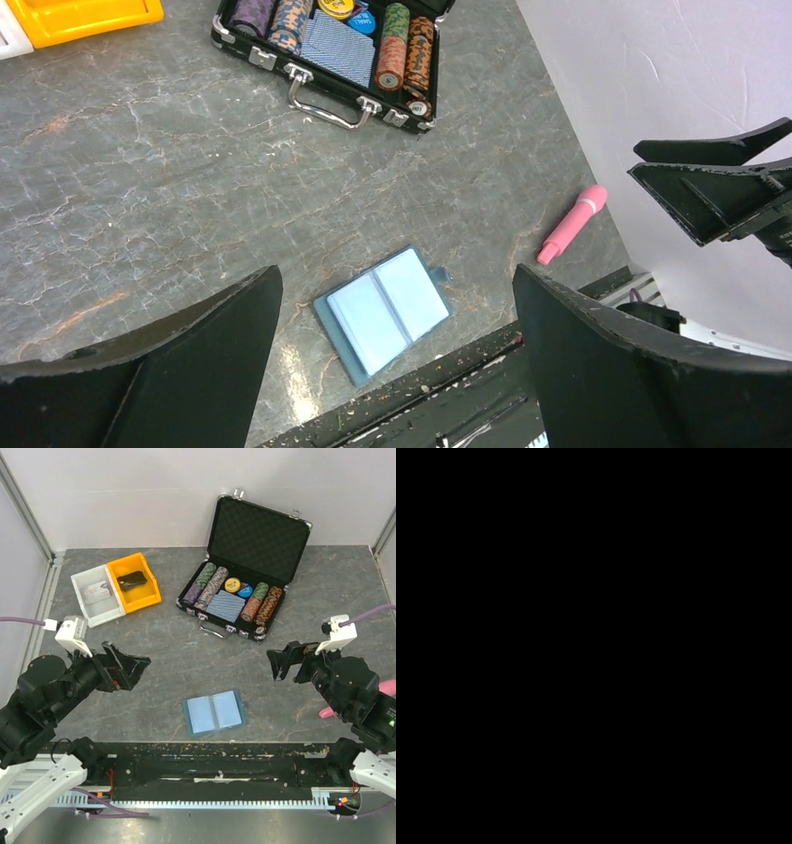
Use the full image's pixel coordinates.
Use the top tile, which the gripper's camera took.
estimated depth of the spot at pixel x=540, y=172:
29 in
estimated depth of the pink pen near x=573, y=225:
27 in
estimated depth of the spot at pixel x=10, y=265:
12 in
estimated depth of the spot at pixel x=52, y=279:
13 in
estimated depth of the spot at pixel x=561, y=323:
4 in
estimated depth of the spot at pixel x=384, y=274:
19 in
